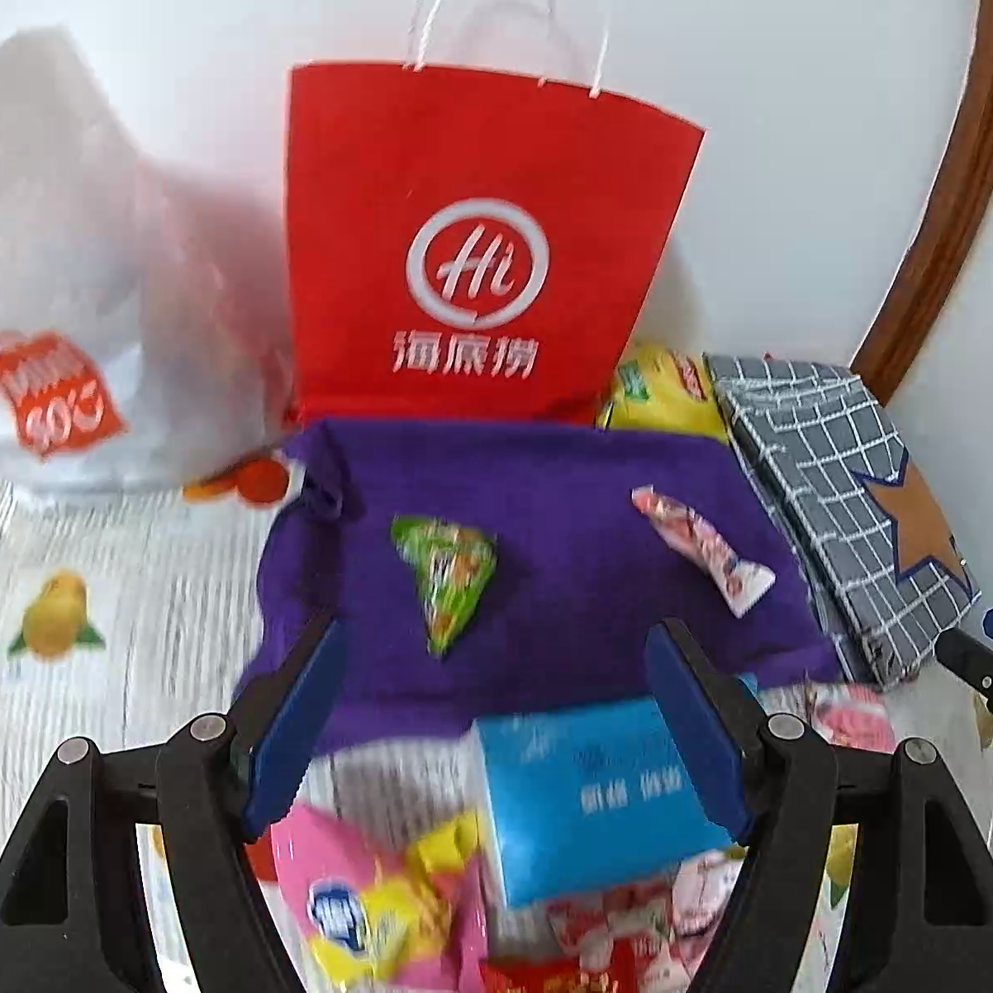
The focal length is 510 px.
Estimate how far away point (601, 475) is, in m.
0.389
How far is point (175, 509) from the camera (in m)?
0.305
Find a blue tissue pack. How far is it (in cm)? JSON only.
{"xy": [590, 800], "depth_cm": 18.0}
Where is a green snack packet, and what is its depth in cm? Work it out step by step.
Position in the image: (453, 558)
Endpoints: (417, 588), (496, 562)
Size in the image = √((496 - 417)² + (588 - 562)²) = 83 px
Physical size ≈ 4.7 cm
Distance = focal length · physical size / size in the image = 510 · 4.7 / 83 = 28.9 cm
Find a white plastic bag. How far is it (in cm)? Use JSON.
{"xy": [67, 368], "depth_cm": 20.5}
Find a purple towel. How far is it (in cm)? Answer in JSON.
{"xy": [577, 591], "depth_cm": 31.9}
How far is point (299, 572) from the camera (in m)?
0.255
